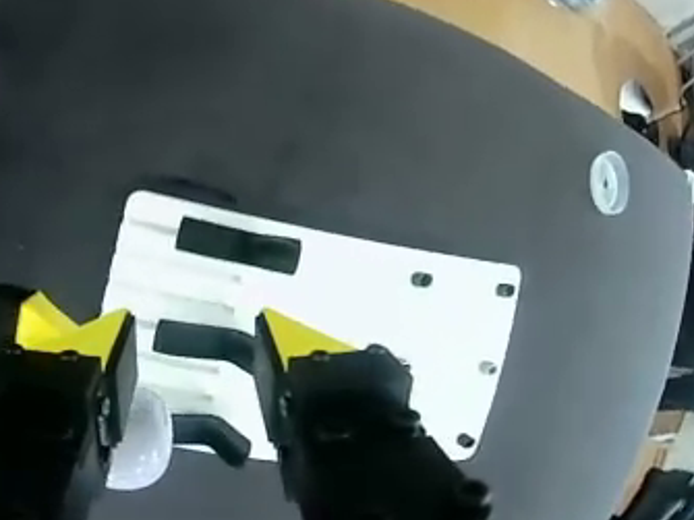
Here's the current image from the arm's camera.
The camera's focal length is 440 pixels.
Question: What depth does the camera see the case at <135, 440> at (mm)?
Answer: About 112mm from the camera.

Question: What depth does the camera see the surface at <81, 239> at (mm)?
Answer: About 234mm from the camera.

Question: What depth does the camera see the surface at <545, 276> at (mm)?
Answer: About 361mm from the camera.

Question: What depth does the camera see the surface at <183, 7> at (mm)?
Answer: About 249mm from the camera.

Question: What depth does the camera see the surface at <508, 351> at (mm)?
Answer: About 347mm from the camera.

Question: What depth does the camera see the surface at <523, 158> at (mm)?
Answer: About 350mm from the camera.

